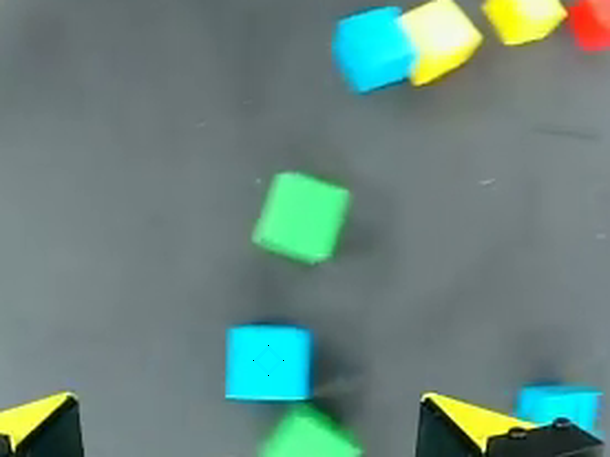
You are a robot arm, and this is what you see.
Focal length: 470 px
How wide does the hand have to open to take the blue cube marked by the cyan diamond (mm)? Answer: For the blue cube marked by the cyan diamond, the width is 34 mm.
